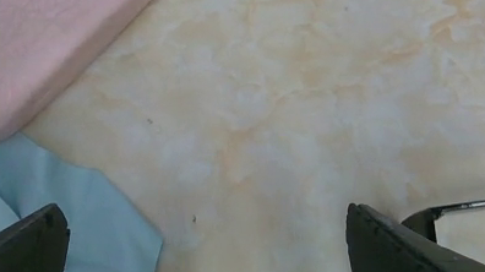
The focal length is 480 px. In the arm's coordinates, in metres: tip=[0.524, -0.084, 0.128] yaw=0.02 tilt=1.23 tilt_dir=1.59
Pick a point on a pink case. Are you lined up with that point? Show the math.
Pink case: at (27, 38)
Going straight down, the gripper lands at: (212, 263)
Gap right in the picture ≈ -0.092 m
Gap up in the picture ≈ 0.106 m
Picture right, in the arm's axes = (cos(yaw), sin(yaw)) = (cos(0.02), sin(0.02)) = (1.000, 0.020)
Picture up, in the arm's axes = (-sin(yaw), cos(yaw)) = (-0.020, 1.000)
Move = gap right * picture right + gap up * picture up = -0.092 * (1.000, 0.020) + 0.106 * (-0.020, 1.000) = (-0.094, 0.104) m
Goal = tip + move = (0.524, -0.084) + (-0.094, 0.104) = (0.430, 0.020) m
Length of the move = sqrt((-0.094)^2 + 0.104^2) = 0.140 m
Lined up (within 0.02 m)? 0.140 >= 0.02, so no
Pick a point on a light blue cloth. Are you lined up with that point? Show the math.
Light blue cloth: at (10, 177)
Going straight down, the gripper lands at: (212, 263)
Gap right in the picture ≈ -0.104 m
Gap up in the picture ≈ 0.042 m
Picture right, in the arm's axes = (cos(yaw), sin(yaw)) = (cos(0.02), sin(0.02)) = (1.000, 0.020)
Picture up, in the arm's axes = (-sin(yaw), cos(yaw)) = (-0.020, 1.000)
Move = gap right * picture right + gap up * picture up = -0.104 * (1.000, 0.020) + 0.042 * (-0.020, 1.000) = (-0.105, 0.040) m
Goal = tip + move = (0.524, -0.084) + (-0.105, 0.040) = (0.419, -0.044) m
Length of the move = sqrt((-0.105)^2 + 0.040^2) = 0.112 m
Lined up (within 0.02 m)? 0.112 >= 0.02, so no
